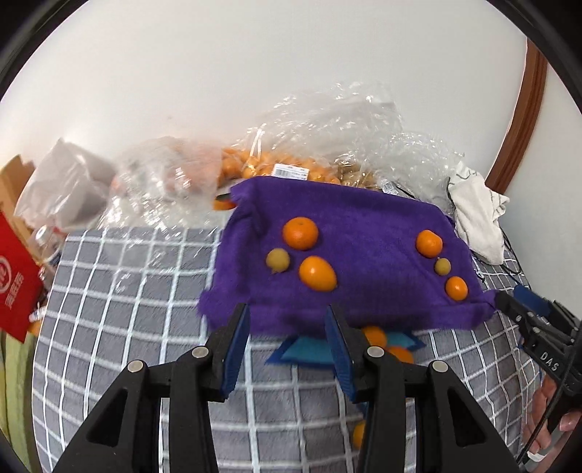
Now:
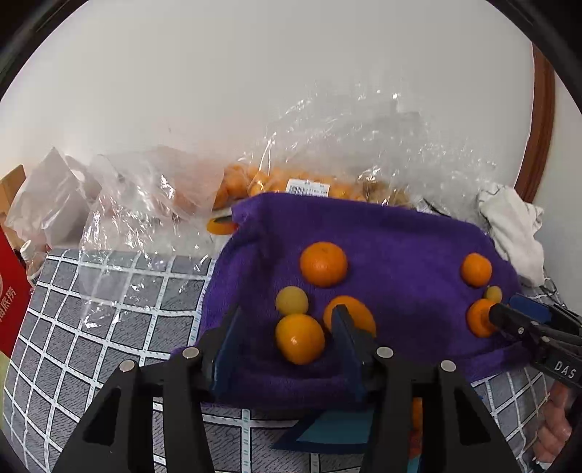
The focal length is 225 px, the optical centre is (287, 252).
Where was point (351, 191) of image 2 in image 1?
[327, 174]
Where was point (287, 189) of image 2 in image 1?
[274, 173]
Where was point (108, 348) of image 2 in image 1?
[139, 305]
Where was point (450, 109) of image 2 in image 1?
[426, 102]
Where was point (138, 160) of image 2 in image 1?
[149, 150]
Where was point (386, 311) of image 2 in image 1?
[347, 270]
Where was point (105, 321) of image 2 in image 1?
[134, 284]
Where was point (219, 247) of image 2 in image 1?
[223, 222]
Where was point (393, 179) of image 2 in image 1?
[364, 164]
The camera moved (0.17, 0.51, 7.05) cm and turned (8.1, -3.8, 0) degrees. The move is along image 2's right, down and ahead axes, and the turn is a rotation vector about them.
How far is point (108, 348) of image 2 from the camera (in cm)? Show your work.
In image 1: (139, 305)
Lens distortion: too large to triangulate
Estimated depth: about 12.8 cm
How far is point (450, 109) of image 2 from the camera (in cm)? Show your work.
In image 1: (426, 102)
Lens distortion: too large to triangulate
Estimated depth: about 28.2 cm
